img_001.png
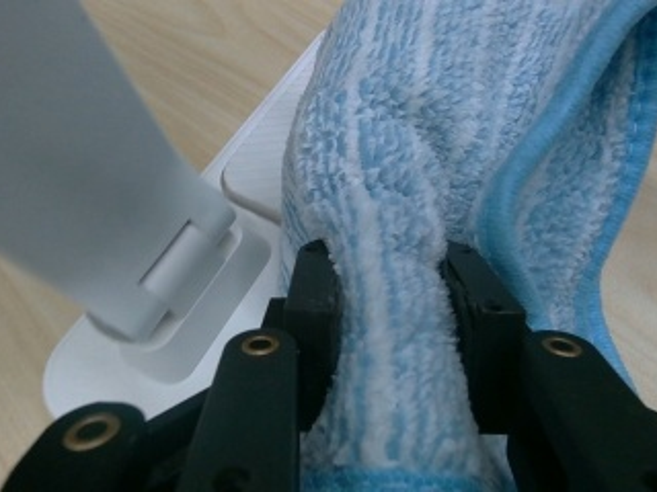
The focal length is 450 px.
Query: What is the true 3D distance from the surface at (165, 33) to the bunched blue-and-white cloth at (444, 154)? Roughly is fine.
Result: 7 inches.
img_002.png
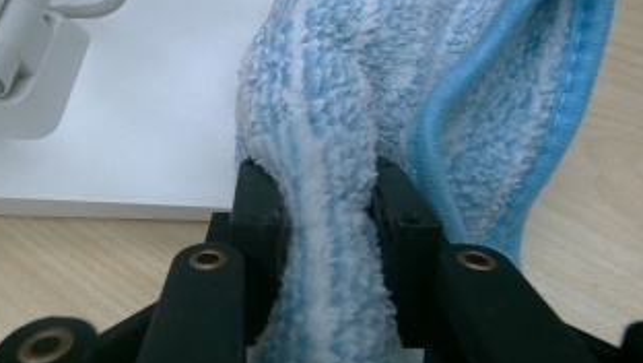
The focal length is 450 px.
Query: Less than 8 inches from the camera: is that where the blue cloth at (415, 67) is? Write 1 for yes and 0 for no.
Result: 1
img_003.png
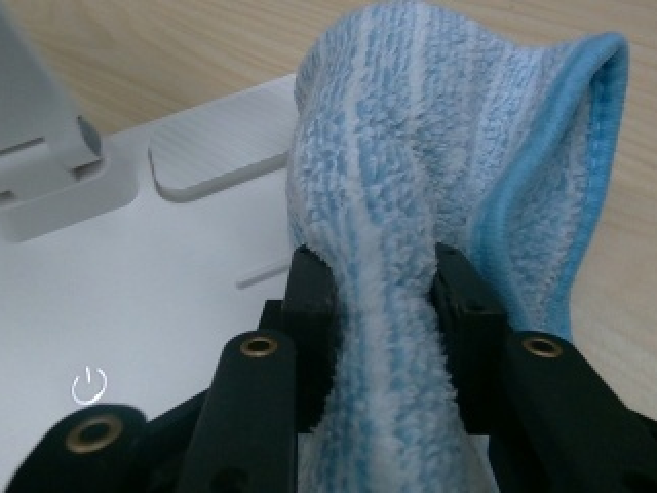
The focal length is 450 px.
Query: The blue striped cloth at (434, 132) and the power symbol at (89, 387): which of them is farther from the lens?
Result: The power symbol.
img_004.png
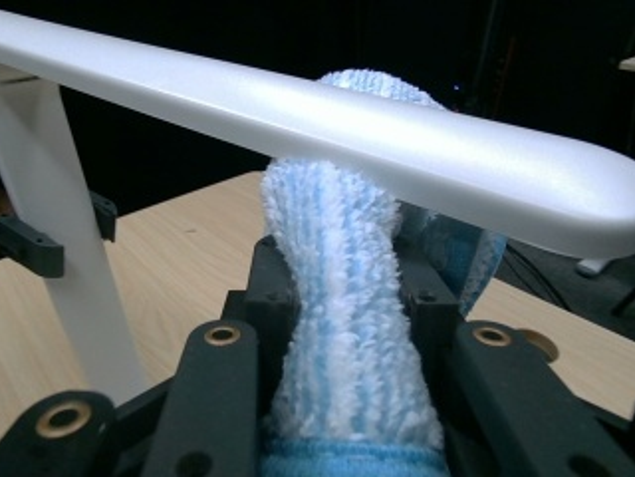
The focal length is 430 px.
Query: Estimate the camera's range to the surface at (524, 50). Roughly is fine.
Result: 74 inches.
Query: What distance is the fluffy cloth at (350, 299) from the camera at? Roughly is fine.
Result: 3 inches.
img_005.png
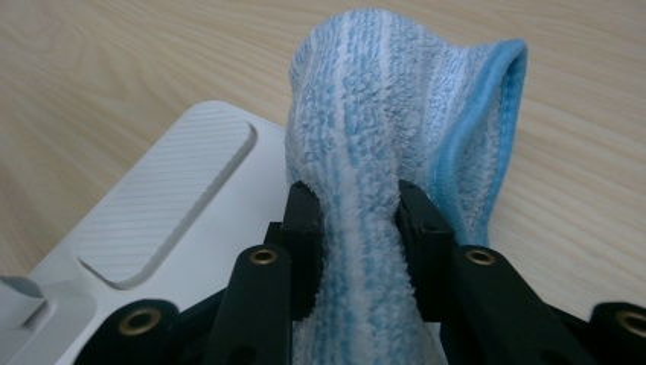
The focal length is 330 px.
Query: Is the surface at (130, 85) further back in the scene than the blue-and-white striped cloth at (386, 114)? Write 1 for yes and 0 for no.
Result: 1
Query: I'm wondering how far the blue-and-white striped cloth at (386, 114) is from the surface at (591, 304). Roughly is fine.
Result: 4 inches.
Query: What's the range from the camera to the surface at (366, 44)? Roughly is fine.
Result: 4 inches.
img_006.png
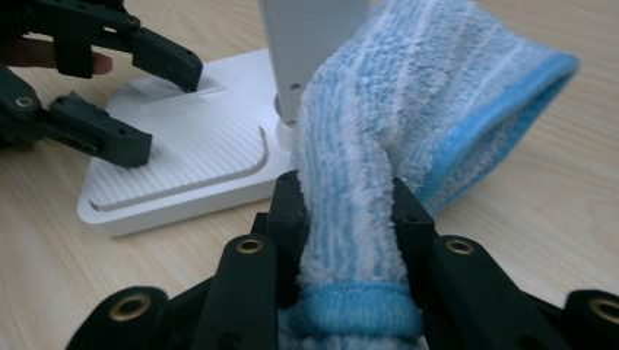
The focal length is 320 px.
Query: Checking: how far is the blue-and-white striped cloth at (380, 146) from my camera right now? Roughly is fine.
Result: 3 inches.
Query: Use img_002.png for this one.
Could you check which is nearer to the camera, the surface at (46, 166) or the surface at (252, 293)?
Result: The surface at (252, 293).
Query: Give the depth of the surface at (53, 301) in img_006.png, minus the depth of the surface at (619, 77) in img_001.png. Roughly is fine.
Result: 2 inches.
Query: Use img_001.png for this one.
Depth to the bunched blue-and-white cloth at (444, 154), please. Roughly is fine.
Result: 4 inches.
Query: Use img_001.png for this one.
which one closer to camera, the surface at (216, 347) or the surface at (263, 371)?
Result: The surface at (263, 371).
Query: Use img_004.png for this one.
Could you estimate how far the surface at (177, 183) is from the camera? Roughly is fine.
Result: 56 inches.
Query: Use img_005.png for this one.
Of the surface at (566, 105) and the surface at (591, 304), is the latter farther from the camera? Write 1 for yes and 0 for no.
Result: 0
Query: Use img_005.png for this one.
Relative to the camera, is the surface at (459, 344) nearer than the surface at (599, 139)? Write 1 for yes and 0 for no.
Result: 1
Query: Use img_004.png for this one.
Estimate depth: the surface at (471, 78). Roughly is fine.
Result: 80 inches.
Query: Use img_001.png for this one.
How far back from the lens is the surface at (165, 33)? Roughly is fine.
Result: 9 inches.
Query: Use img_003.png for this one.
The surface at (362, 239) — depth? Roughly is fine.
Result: 3 inches.
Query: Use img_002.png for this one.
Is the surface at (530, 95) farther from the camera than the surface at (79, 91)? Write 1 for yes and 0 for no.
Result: 0
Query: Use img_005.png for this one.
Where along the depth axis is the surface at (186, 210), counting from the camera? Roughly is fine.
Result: 6 inches.
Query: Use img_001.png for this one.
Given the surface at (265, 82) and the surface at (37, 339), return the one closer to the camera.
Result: The surface at (37, 339).
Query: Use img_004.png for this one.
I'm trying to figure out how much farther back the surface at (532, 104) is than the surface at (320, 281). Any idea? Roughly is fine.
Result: 71 inches.
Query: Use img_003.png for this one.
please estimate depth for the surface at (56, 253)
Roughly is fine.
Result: 7 inches.
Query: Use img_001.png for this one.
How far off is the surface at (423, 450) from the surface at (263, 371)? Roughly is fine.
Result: 1 inch.
